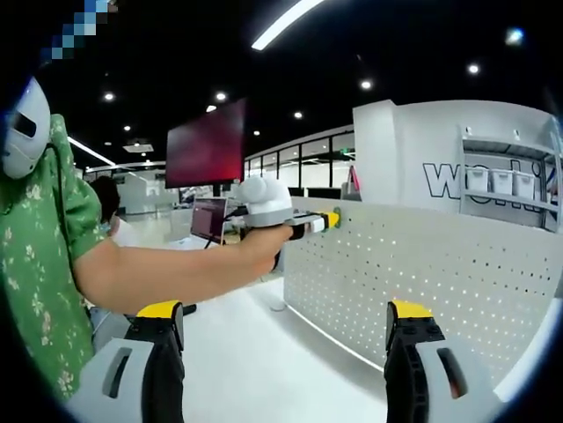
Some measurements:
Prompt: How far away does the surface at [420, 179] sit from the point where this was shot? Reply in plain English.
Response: In camera coordinates, the surface at [420, 179] has a depth of 2034 millimetres.

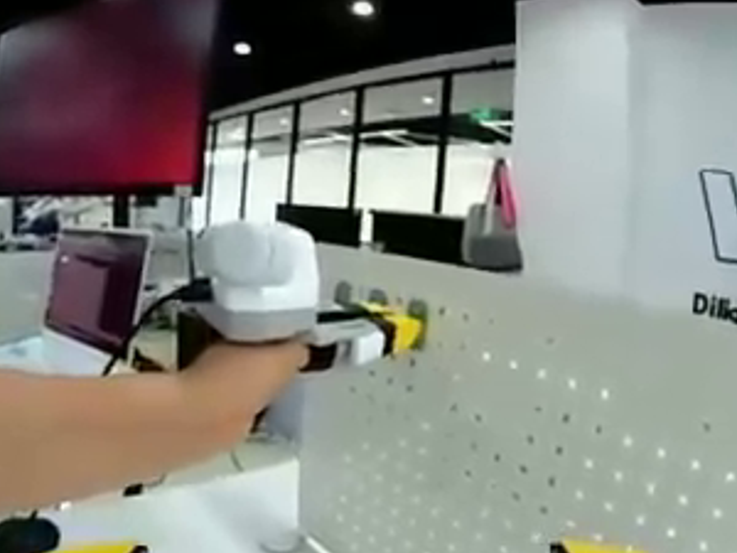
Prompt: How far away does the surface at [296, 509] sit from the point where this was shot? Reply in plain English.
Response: In camera coordinates, the surface at [296, 509] has a depth of 666 millimetres.

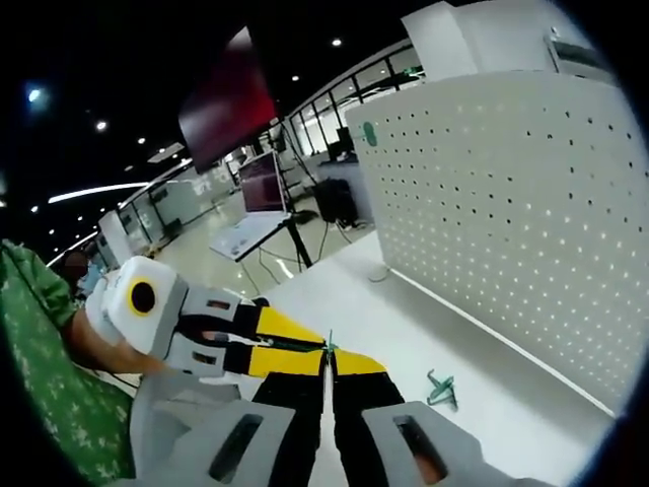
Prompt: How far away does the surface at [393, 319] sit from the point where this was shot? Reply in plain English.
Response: In camera coordinates, the surface at [393, 319] has a depth of 381 millimetres.

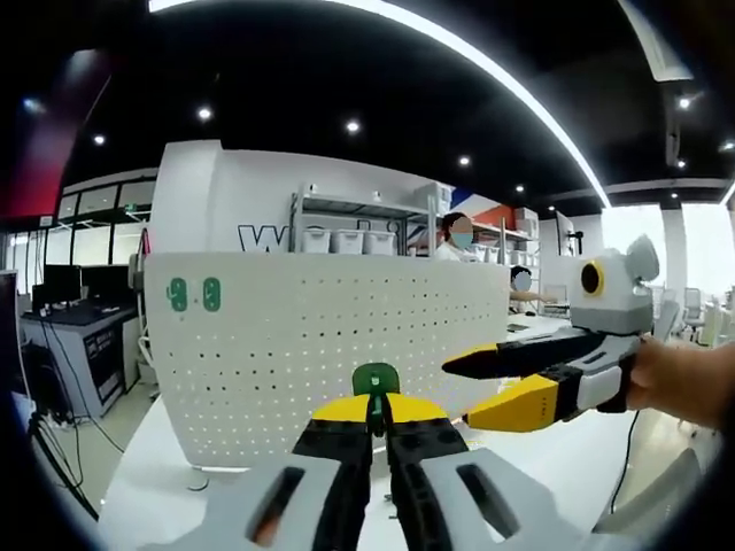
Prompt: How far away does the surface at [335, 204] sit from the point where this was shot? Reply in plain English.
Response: In camera coordinates, the surface at [335, 204] has a depth of 2407 millimetres.

